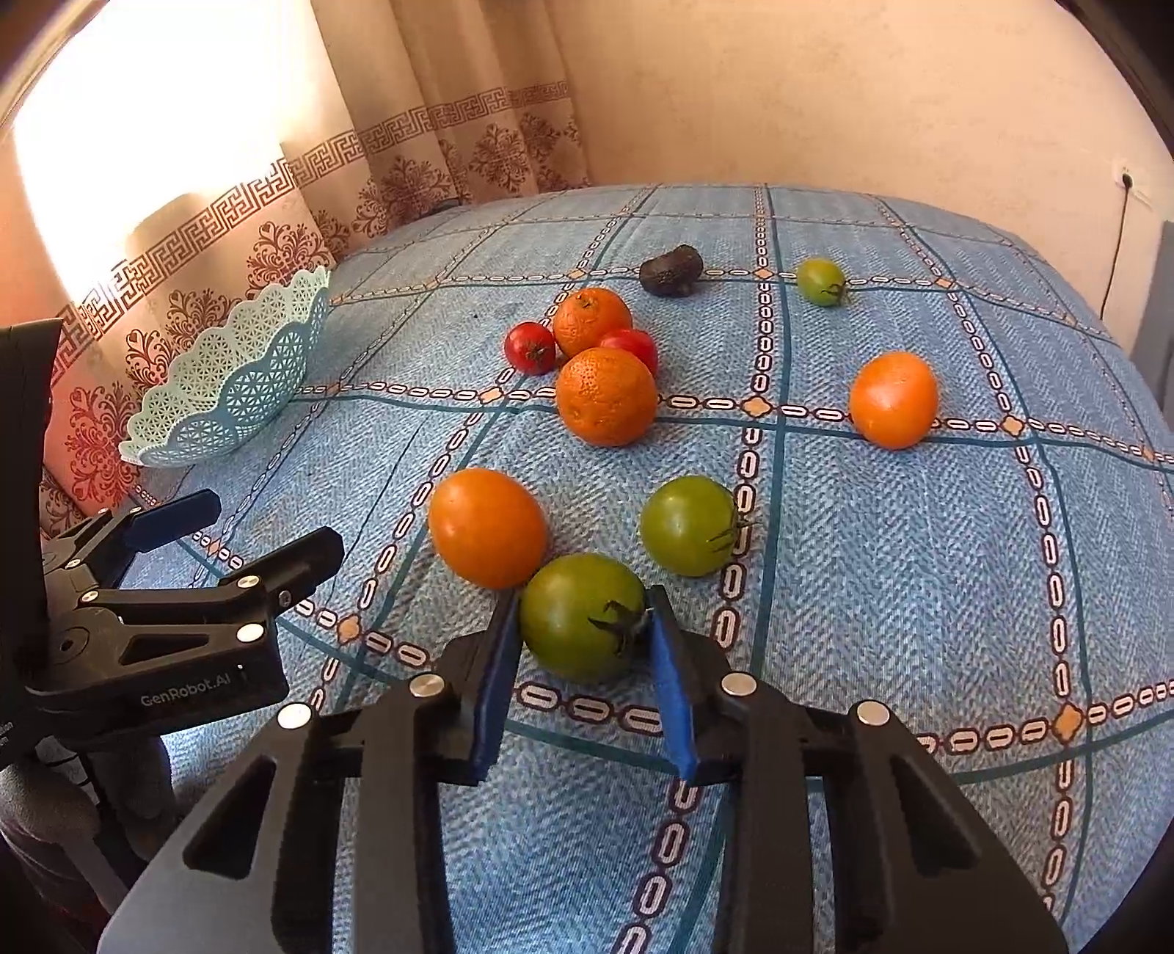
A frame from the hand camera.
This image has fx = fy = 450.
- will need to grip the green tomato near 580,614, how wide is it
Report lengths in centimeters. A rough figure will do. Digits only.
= 3
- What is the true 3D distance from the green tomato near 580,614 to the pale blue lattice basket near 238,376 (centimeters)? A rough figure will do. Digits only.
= 22
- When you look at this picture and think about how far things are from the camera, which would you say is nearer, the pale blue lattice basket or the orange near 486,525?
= orange
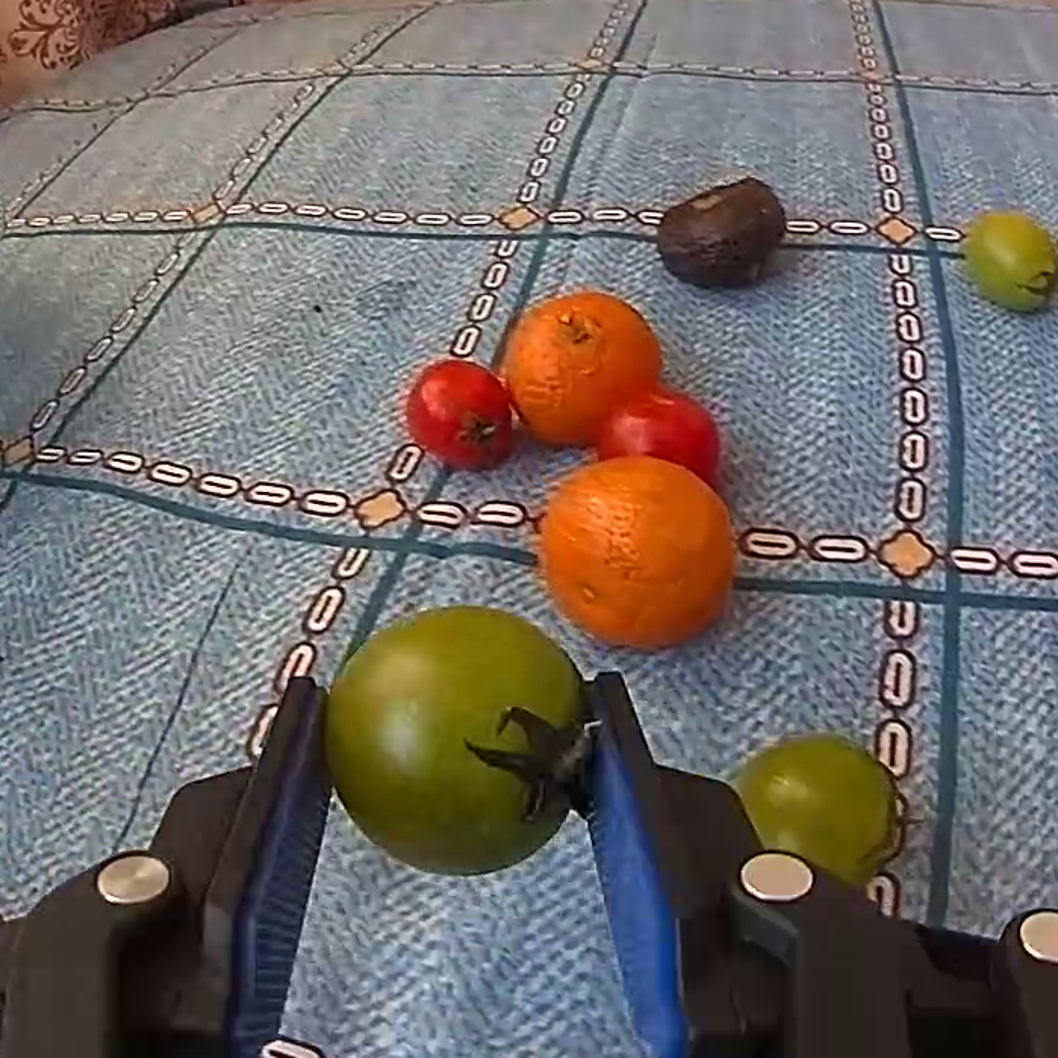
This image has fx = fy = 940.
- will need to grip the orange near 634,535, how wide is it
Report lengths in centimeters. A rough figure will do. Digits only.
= 4
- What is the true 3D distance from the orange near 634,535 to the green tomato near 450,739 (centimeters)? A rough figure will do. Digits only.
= 7
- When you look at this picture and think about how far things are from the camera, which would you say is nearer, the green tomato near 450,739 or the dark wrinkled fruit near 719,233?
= green tomato
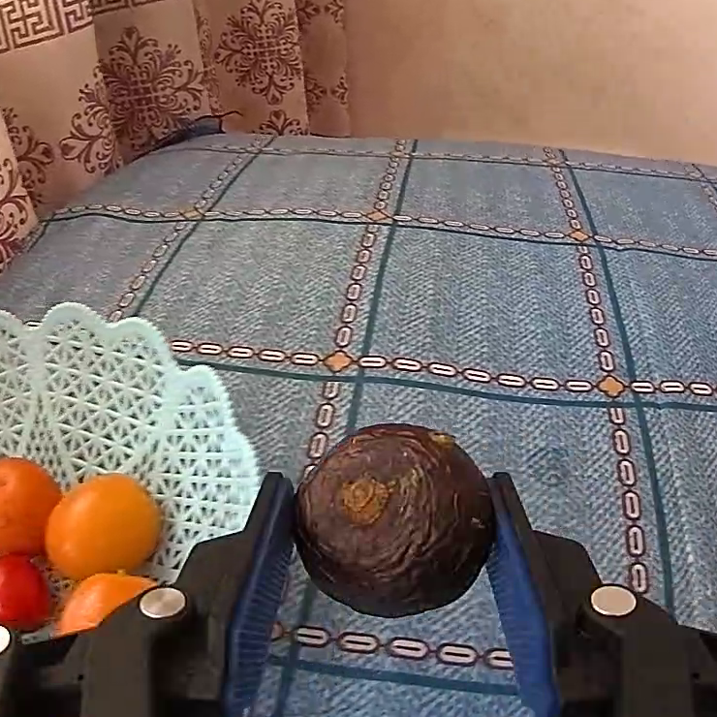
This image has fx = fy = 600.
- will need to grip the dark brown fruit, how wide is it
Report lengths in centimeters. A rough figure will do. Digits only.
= 4
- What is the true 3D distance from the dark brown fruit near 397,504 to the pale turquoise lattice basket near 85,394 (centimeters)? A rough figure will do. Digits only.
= 17
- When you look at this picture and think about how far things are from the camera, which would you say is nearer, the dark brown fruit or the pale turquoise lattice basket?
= dark brown fruit
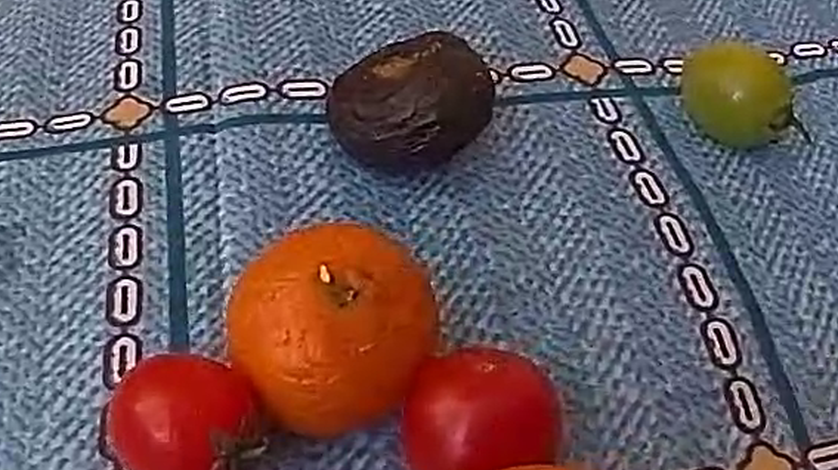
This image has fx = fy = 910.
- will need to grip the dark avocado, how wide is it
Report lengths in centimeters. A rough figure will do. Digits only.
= 4
